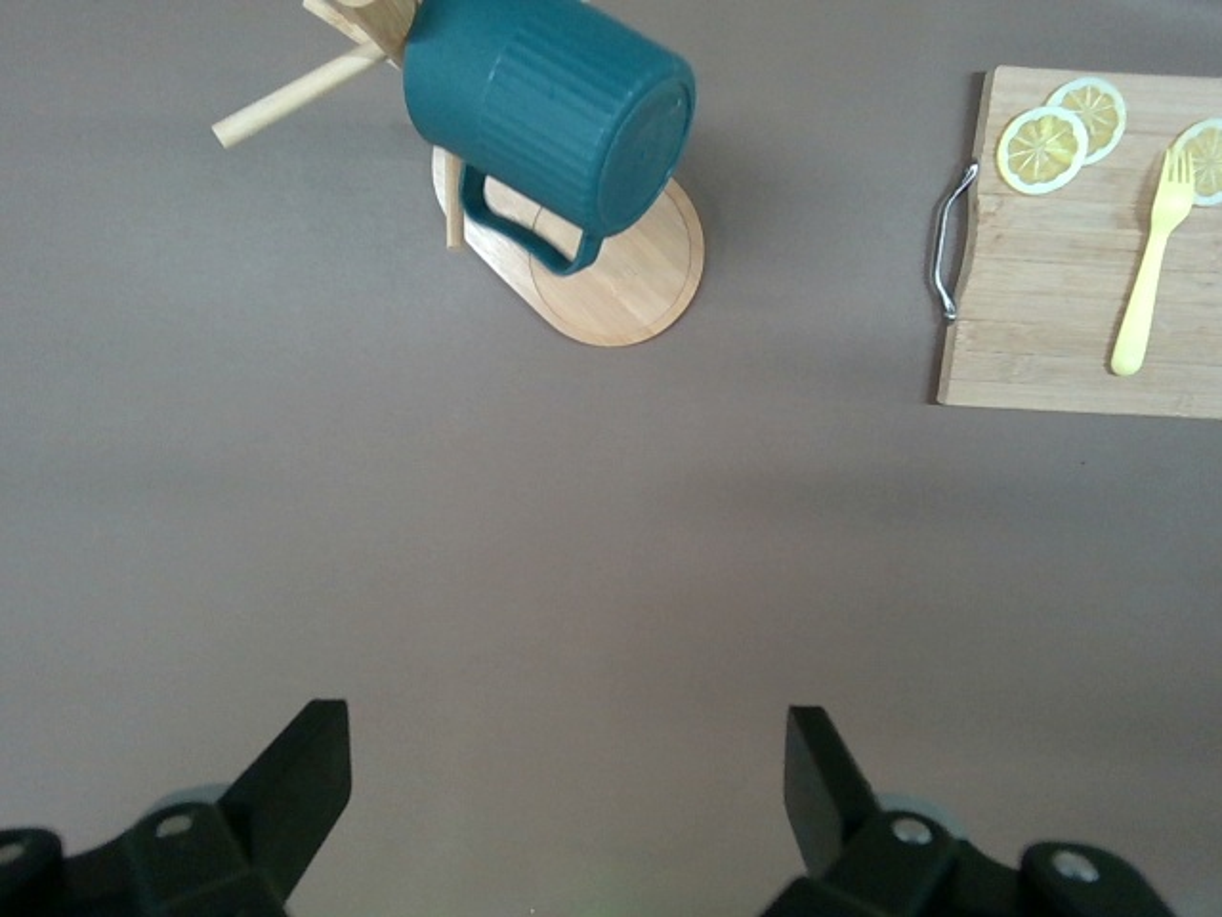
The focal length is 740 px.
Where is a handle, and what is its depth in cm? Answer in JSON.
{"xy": [1138, 314], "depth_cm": 54.3}
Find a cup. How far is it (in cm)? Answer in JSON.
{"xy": [554, 100], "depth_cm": 27.7}
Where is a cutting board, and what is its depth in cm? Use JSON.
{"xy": [1051, 258], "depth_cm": 54.0}
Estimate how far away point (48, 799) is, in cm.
65.2
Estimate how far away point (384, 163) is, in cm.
54.1
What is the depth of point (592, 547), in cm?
60.5
